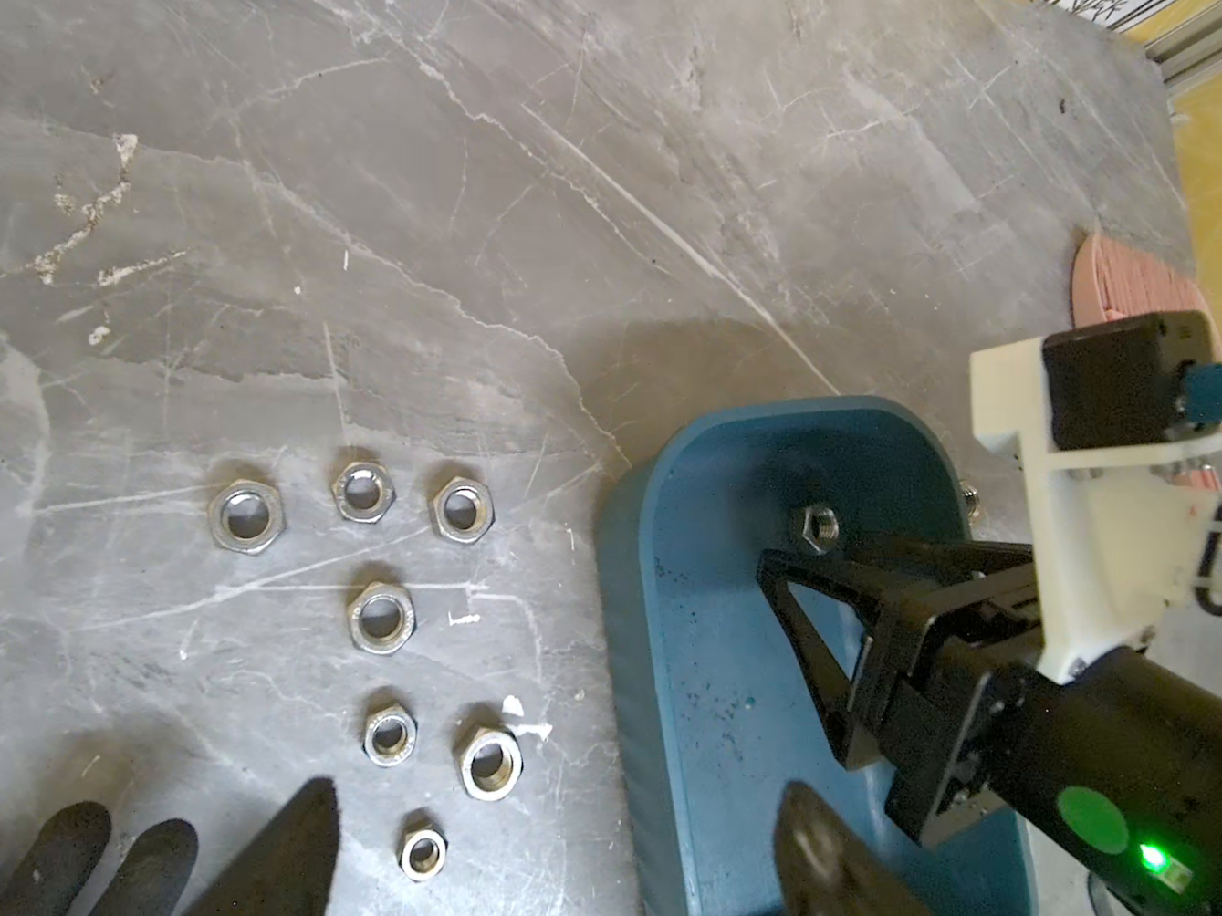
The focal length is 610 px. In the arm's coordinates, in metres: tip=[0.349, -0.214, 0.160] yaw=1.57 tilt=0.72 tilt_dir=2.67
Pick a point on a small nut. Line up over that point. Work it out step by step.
Small nut: at (381, 616)
Where the gripper would land: (399, 670)
Offset right in the image ≈ -0.009 m
Offset up in the image ≈ 0.020 m
Image right, in the arm's axes = (cos(yaw), sin(yaw)) = (cos(1.57), sin(1.57)) = (0.001, 1.000)
Image up, in the arm's axes = (-sin(yaw), cos(yaw)) = (-1.000, 0.001)
Move = offset right × image right + offset up × image up = -0.009 × (0.001, 1.000) + 0.020 × (-1.000, 0.001) = (-0.020, -0.009) m
Target = tip + move = (0.349, -0.214) + (-0.020, -0.009) = (0.329, -0.223) m
Distance to move = √((-0.020)² + (-0.009)²) = 0.022 m
Lined up to begin with (within 0.02 m)? 0.022 ≥ 0.02, so no
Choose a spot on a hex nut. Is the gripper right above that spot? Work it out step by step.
Hex nut: at (490, 761)
Where the gripper would land: (399, 670)
Offset right in the image ≈ 0.036 m
Offset up in the image ≈ -0.034 m
Image right, in the arm's axes = (cos(yaw), sin(yaw)) = (cos(1.57), sin(1.57)) = (0.001, 1.000)
Image up, in the arm's axes = (-sin(yaw), cos(yaw)) = (-1.000, 0.001)
Move = offset right × image right + offset up × image up = 0.036 × (0.001, 1.000) + (-0.034) × (-1.000, 0.001) = (0.034, 0.036) m
Target = tip + move = (0.349, -0.214) + (0.034, 0.036) = (0.383, -0.178) m
Distance to move = √(0.034² + 0.036²) = 0.050 m
Lined up (within 0.02 m)? 0.050 ≥ 0.02, so no
